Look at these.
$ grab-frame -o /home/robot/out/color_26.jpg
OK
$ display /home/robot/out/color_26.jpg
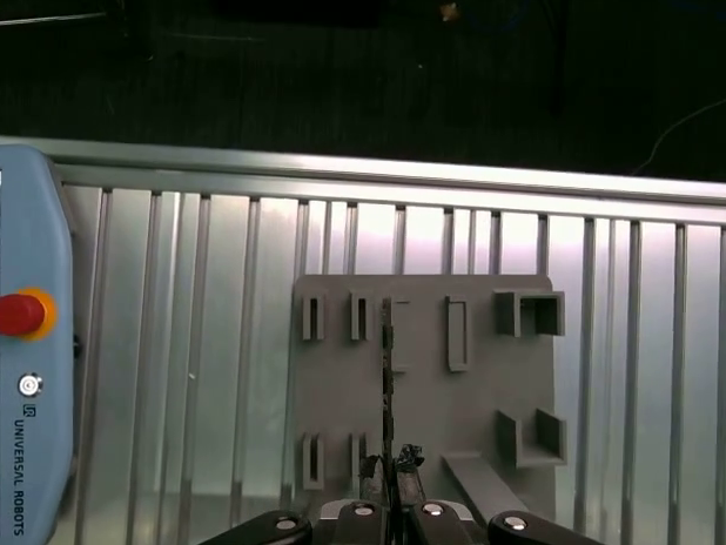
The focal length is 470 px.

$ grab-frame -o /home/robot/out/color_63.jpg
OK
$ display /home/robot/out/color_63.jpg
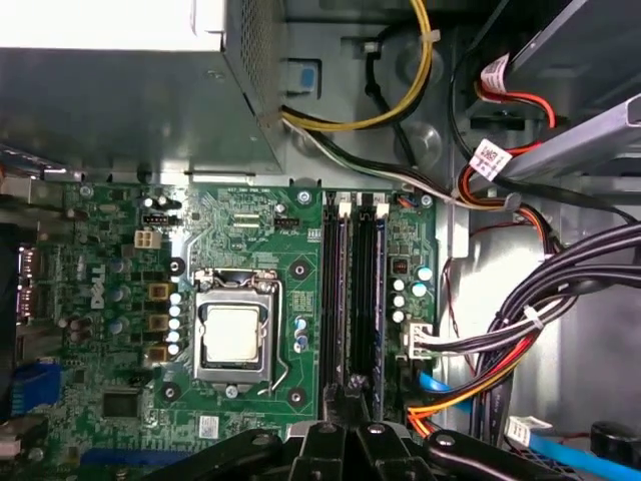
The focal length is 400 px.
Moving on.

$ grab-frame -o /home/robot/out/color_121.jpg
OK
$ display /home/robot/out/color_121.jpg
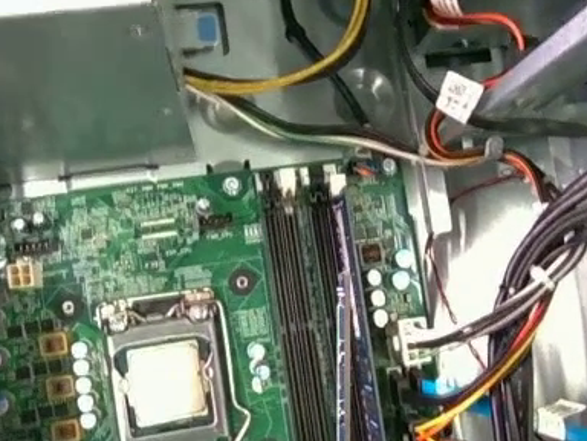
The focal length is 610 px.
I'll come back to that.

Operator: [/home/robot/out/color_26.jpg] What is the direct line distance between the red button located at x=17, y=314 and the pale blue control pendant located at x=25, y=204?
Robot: 0.081m
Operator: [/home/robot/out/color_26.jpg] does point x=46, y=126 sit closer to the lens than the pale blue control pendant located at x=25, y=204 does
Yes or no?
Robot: no
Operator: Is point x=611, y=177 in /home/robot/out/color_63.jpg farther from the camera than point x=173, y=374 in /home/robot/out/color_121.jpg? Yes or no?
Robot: no
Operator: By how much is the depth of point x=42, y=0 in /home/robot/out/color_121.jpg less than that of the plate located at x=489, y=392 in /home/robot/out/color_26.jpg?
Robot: 0.237m
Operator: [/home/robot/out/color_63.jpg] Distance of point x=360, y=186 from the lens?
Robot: 0.245m
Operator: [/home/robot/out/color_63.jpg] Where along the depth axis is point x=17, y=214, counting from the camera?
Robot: 0.204m
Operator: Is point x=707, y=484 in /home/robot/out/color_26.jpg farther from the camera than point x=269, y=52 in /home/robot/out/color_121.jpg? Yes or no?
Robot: yes
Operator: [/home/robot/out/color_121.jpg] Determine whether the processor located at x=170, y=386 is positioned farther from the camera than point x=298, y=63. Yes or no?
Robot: no
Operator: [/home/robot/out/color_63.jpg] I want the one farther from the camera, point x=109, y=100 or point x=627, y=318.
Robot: point x=627, y=318
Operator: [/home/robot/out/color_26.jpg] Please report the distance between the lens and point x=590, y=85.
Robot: 1.249m
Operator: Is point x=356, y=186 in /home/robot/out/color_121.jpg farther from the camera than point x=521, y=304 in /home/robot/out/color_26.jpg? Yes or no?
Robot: no
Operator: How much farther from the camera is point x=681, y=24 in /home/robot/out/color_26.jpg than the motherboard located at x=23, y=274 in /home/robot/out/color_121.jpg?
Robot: 1.027m
